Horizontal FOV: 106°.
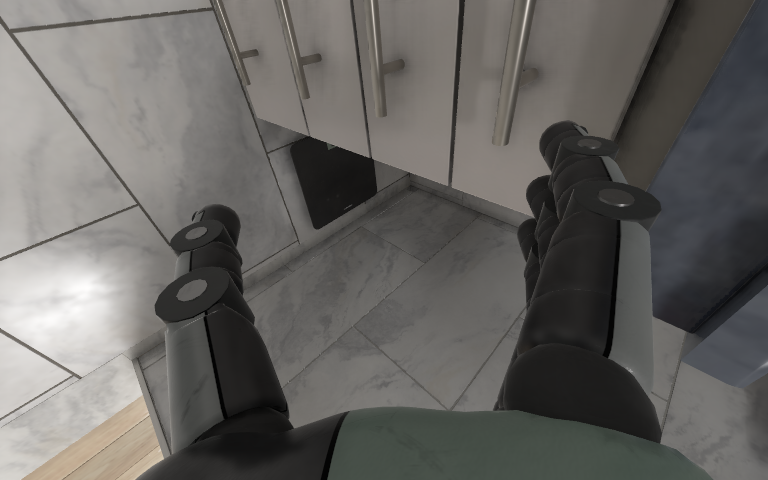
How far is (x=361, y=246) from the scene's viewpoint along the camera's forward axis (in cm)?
101.5

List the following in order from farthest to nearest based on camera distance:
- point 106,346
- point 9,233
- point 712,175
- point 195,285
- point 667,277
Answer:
point 106,346 > point 9,233 > point 667,277 > point 712,175 > point 195,285

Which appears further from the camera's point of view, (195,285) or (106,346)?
(106,346)

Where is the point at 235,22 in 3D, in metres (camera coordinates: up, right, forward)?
(0.351, -0.240, 0.469)

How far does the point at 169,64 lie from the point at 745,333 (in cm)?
83.8

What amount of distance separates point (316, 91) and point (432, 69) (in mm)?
206

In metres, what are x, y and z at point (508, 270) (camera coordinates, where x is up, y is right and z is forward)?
(-0.092, 0.374, 0.873)

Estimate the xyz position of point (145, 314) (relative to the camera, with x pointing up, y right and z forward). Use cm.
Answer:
(-18.6, -59.7, 72.8)

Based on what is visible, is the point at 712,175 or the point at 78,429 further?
the point at 78,429

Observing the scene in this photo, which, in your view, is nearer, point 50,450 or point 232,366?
point 232,366

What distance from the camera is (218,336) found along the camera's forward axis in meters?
0.074

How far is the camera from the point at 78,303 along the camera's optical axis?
622 millimetres

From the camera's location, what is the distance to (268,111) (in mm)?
549

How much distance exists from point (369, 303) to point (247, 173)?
0.480m

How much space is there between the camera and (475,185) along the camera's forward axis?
0.302 metres

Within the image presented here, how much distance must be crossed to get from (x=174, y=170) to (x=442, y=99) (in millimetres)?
640

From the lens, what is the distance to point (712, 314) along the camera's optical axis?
6.87 inches

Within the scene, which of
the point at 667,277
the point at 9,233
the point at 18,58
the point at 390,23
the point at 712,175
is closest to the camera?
the point at 712,175

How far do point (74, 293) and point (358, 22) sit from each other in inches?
30.44

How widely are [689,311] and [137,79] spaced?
32.49 inches

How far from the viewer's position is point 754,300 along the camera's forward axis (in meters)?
0.146

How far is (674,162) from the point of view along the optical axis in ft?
0.497

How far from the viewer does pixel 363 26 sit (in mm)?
299
